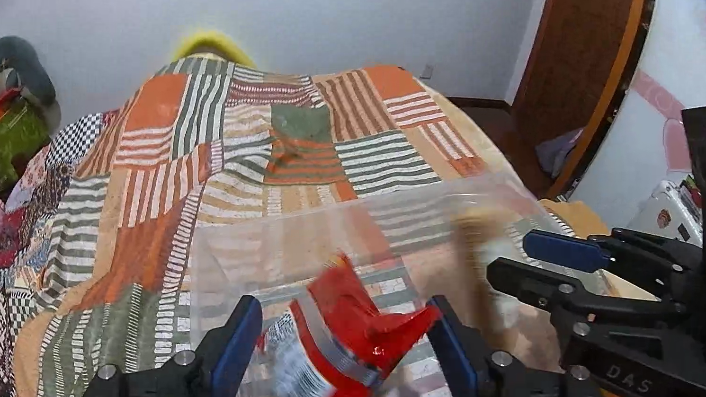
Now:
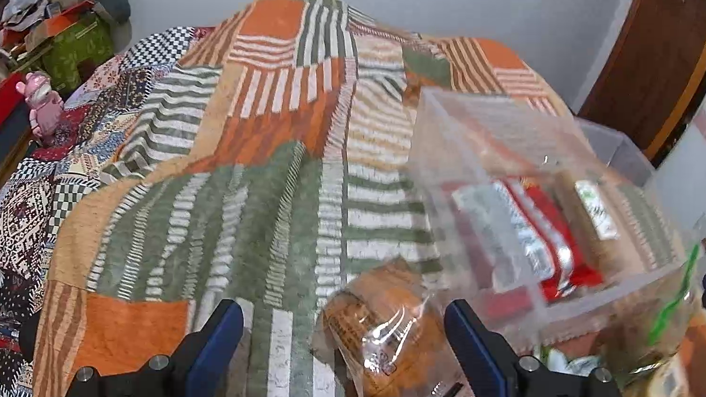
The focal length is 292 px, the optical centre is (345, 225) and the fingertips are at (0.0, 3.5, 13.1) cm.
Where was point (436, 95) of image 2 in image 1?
[210, 242]
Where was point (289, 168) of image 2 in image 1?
[130, 313]
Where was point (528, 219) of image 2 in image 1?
[307, 349]
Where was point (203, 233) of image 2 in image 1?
[88, 370]
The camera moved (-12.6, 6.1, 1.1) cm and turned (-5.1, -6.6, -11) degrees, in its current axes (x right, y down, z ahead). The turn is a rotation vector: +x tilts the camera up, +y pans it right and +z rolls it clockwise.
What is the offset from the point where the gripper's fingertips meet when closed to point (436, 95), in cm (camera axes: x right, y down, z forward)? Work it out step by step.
Match in image 1: (210, 242)
Lens distortion: too large to triangulate
Depth by eye ~ 16.8 cm
Right of the camera ~ 5.9 cm
Down from the camera ~ -8.4 cm
From the fingertips = (right, down, depth) - fingertips = (5.9, -8.4, 16.8) - (0.0, 3.5, 13.1) = (5.9, -11.9, 3.7) cm
Would closing now pinch that exact spot? no
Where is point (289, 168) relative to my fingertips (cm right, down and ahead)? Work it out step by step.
Match in image 1: (130, 313)
Lens distortion: too large to triangulate
Depth by eye ~ 19.7 cm
Right of the camera ~ -3.8 cm
Down from the camera ~ -4.0 cm
From the fingertips = (right, down, depth) - fingertips = (-3.8, -4.0, 19.7) - (0.0, 3.5, 13.1) = (-3.8, -7.5, 6.6) cm
Would closing now pinch that exact spot? no
